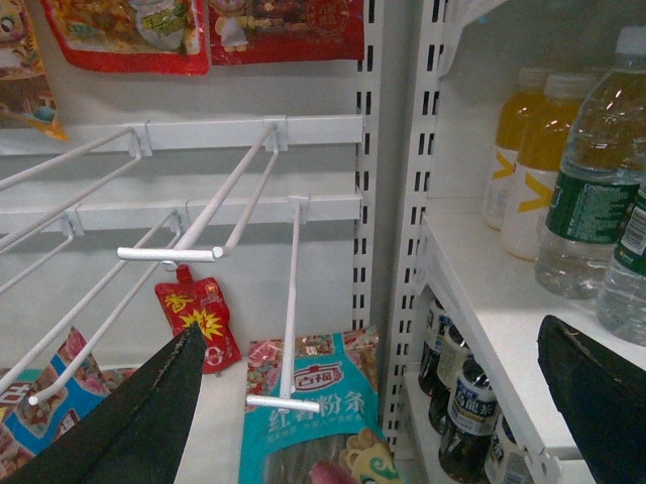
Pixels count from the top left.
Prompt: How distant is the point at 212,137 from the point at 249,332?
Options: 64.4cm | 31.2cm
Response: 31.2cm

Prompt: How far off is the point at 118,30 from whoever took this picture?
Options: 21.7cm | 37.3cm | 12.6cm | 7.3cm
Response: 37.3cm

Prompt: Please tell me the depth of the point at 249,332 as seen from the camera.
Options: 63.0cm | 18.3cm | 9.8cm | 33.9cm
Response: 63.0cm

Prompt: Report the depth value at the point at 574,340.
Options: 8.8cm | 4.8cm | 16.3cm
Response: 8.8cm

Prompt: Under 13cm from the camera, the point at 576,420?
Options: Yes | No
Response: Yes

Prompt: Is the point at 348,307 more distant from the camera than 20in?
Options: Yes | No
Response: Yes

